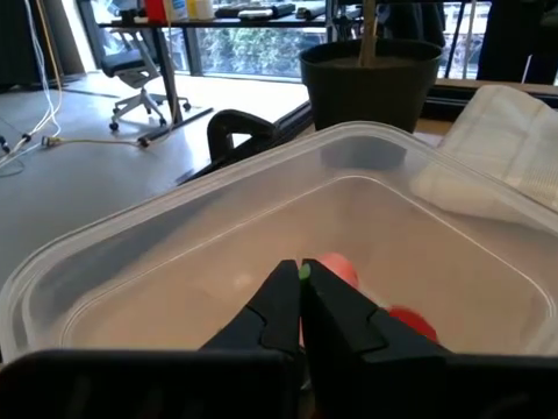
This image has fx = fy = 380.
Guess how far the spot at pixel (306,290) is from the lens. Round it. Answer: Roughly 9 cm.
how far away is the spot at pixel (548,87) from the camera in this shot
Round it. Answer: The depth is 47 cm.
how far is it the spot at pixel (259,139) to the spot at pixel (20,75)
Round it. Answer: Somewhere around 430 cm.
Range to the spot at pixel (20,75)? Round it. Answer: 361 cm from the camera.
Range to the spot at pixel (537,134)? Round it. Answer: That's 30 cm.
